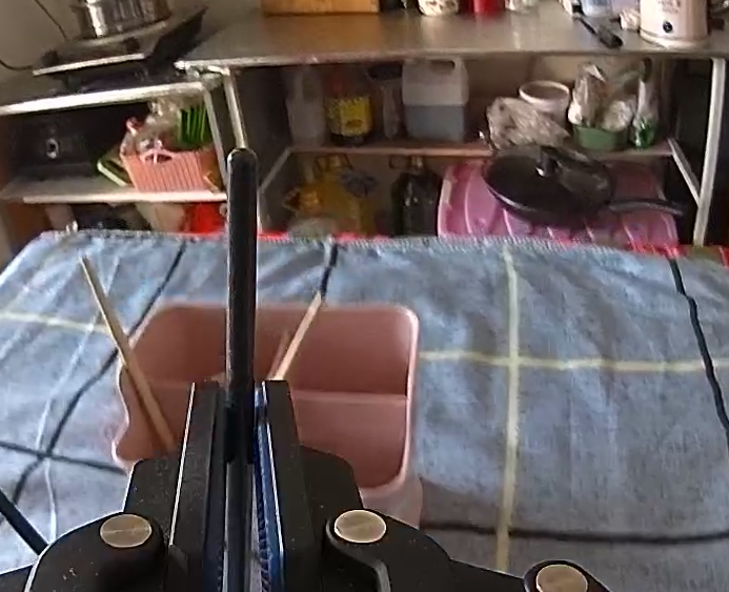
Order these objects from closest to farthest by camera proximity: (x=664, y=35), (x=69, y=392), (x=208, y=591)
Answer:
(x=208, y=591) → (x=69, y=392) → (x=664, y=35)

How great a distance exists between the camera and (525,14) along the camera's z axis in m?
1.345

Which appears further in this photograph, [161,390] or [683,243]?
[683,243]

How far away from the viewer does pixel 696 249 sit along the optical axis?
592 mm

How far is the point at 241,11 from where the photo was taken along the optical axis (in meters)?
1.606

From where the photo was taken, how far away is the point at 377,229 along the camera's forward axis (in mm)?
1815

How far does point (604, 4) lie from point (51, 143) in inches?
55.54

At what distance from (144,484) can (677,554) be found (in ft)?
1.177

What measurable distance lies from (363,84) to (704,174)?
847 millimetres

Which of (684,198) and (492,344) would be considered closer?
(492,344)

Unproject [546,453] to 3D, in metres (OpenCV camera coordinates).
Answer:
(0.124, 0.105, 0.415)

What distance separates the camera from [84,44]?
4.363 feet

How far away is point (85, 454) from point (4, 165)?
1429mm

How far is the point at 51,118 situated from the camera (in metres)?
1.503

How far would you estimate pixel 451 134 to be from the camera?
1.565m

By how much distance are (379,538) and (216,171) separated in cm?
138.6

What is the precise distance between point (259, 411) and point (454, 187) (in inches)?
57.93

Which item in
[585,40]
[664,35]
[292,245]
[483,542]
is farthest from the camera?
[585,40]

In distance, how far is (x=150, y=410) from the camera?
1.089ft

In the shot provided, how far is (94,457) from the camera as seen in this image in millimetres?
436

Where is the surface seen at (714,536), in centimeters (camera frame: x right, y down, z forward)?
(22.4, 15.0, 34.1)

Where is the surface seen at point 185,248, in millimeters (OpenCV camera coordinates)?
(-187, -49, 660)

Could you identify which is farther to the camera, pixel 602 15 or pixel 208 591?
pixel 602 15
